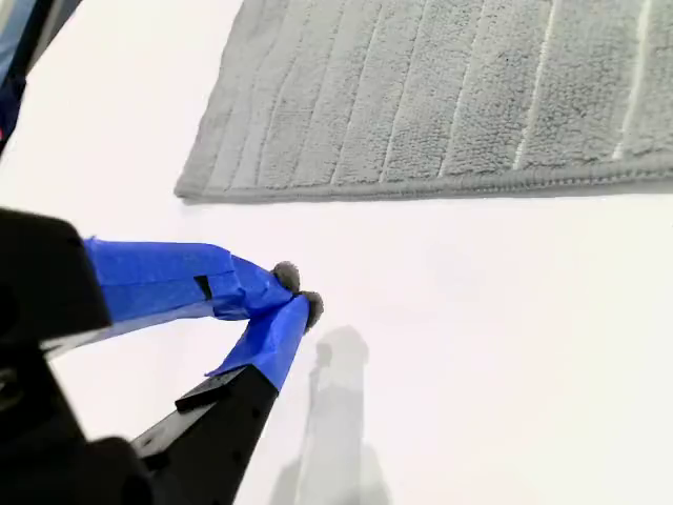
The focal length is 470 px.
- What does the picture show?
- A black gripper with blue-wrapped fingers and dark tips is above a white surface, near a grey striped cloth lying flat.
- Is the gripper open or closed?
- Closed, fingertips touching
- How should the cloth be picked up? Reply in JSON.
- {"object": "cloth", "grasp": "pinch an edge or corner", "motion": "lift slowly", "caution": "avoid pressing hard into the surface below"}
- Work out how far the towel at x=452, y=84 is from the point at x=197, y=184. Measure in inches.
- 5.9 inches
